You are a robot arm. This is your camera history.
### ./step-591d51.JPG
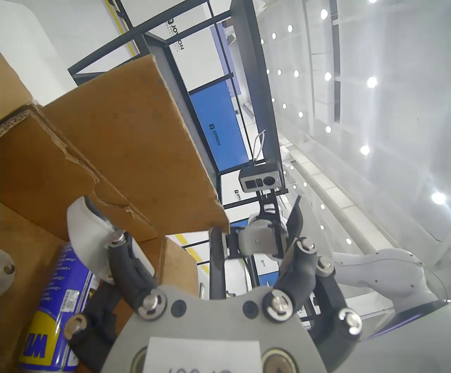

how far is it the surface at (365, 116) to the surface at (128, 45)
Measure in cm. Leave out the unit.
452
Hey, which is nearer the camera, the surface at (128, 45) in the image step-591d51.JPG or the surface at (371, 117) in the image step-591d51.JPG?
surface at (128, 45) in the image step-591d51.JPG
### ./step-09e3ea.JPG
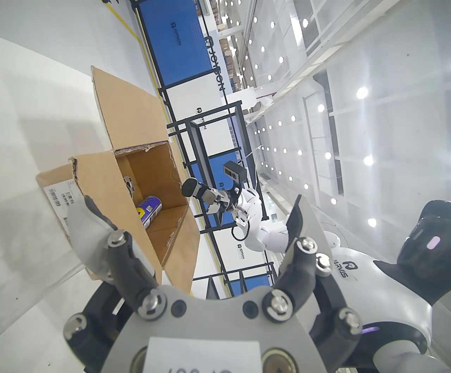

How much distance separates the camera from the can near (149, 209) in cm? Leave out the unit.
51
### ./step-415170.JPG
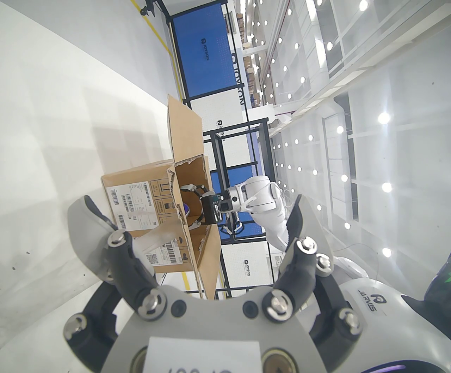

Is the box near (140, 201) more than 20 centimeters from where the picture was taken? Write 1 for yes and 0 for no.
1
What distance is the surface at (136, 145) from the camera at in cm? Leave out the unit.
48
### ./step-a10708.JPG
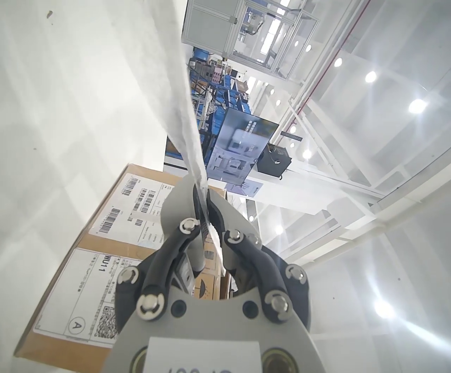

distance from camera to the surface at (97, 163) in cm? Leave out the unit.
17
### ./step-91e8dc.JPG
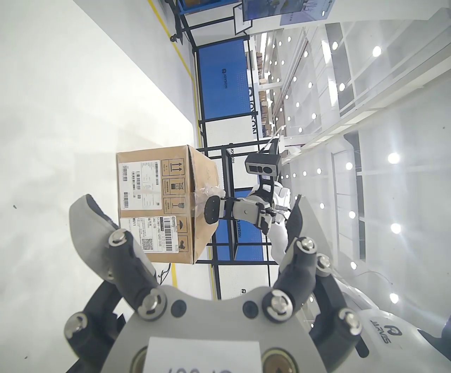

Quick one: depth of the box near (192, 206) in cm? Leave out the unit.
34
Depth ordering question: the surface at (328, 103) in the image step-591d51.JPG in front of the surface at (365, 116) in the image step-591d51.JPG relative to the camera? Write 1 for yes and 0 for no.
0
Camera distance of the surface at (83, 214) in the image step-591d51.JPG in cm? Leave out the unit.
8
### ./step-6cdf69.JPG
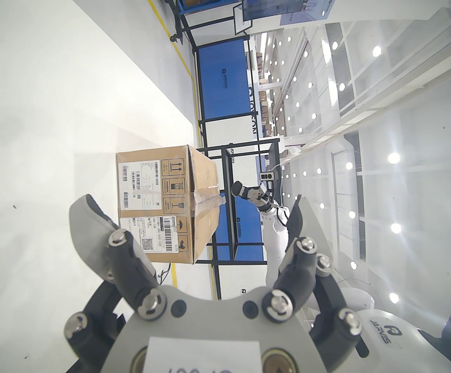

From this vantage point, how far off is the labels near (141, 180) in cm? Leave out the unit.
35
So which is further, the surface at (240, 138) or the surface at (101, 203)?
surface at (240, 138)
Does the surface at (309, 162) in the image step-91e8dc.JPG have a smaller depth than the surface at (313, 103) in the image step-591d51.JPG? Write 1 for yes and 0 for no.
0
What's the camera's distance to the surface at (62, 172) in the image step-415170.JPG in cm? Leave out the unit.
26
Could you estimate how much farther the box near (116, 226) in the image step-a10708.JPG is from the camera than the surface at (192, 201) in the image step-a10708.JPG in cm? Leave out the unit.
8
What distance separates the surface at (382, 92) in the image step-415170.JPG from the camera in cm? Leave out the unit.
305
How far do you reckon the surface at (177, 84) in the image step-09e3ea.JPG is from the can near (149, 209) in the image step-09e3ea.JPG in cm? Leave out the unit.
318
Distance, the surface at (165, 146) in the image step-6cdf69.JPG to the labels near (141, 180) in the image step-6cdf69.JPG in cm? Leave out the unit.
27
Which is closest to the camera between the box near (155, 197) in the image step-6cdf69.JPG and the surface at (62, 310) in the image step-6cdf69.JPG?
surface at (62, 310) in the image step-6cdf69.JPG
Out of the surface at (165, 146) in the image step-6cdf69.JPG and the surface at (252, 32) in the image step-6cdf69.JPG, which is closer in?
surface at (165, 146) in the image step-6cdf69.JPG
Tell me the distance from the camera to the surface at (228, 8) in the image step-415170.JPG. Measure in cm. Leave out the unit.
280
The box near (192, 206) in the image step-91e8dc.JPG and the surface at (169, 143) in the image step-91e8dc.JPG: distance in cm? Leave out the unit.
37
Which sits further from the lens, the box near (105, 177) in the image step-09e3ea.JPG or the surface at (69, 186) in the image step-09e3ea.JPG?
surface at (69, 186) in the image step-09e3ea.JPG
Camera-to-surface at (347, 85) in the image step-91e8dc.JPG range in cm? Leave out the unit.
380
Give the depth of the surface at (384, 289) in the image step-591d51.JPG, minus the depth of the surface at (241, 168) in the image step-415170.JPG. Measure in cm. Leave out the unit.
-290
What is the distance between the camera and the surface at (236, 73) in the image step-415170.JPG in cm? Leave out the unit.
298
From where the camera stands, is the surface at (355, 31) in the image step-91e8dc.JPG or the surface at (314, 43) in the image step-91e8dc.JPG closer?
surface at (355, 31) in the image step-91e8dc.JPG
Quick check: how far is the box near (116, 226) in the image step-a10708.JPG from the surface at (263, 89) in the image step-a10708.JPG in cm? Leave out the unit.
696
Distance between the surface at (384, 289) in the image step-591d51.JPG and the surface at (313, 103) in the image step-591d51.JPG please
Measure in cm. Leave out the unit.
525
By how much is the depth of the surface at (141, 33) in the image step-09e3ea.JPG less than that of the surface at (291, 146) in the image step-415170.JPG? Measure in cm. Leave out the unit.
330
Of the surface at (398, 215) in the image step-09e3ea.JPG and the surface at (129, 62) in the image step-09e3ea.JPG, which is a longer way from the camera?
surface at (398, 215) in the image step-09e3ea.JPG
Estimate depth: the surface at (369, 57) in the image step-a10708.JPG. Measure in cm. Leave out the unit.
332
